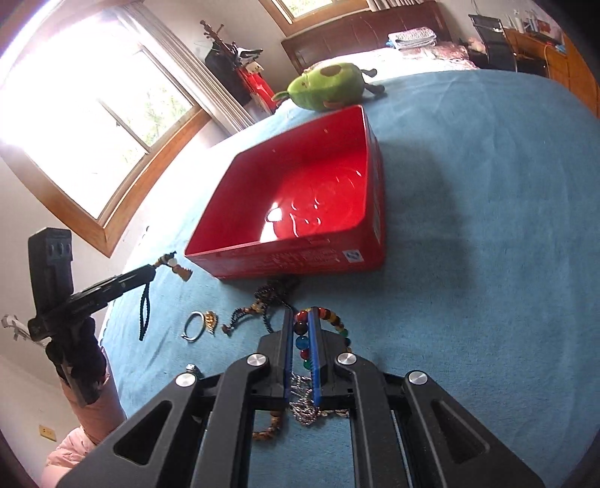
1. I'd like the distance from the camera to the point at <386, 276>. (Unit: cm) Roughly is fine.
About 20 cm.
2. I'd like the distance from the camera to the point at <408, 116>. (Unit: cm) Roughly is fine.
About 31 cm.
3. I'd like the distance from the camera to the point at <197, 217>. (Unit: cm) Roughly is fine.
About 50 cm.
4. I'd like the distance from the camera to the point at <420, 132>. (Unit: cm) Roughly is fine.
About 28 cm.
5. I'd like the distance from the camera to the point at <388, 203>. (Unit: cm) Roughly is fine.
About 25 cm.
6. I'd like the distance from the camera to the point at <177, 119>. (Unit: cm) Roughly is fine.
About 153 cm.
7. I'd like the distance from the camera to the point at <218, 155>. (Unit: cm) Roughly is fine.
About 70 cm.
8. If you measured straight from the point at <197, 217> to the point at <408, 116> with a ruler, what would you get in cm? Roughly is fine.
About 48 cm.
